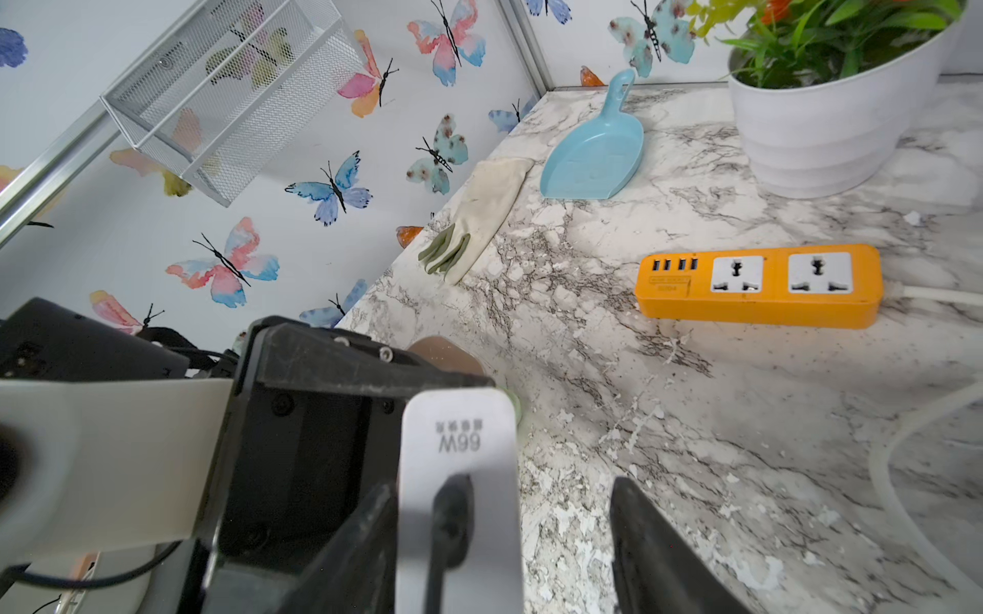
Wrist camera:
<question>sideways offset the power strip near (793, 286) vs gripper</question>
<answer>Right 8.6 inches</answer>
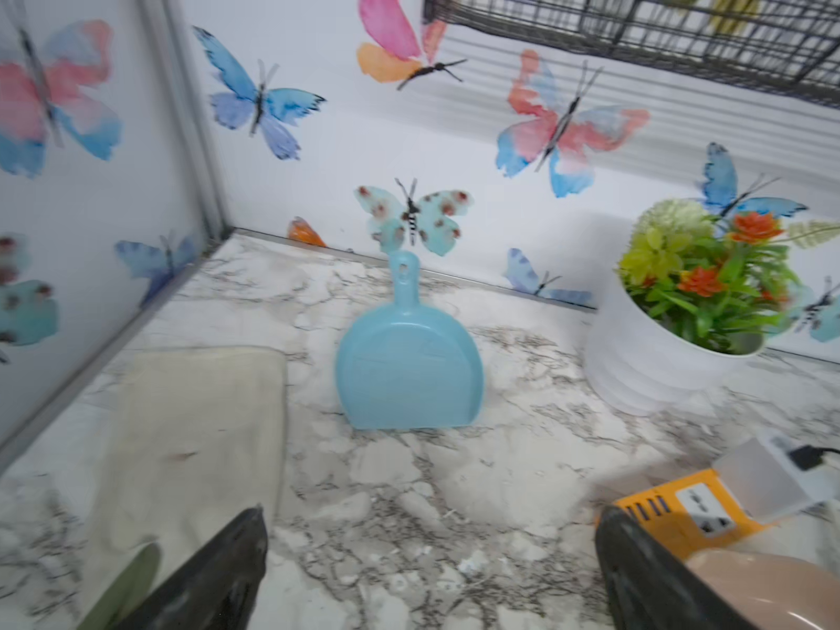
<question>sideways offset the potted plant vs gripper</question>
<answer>Right 8.0 inches</answer>
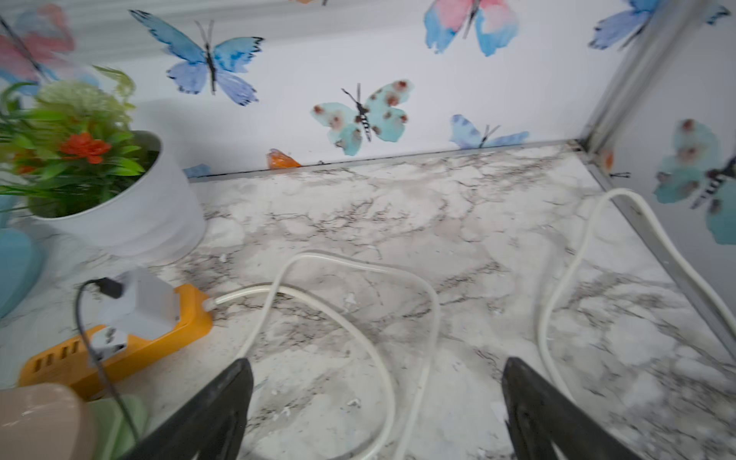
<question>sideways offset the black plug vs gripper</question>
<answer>Left 8.4 inches</answer>
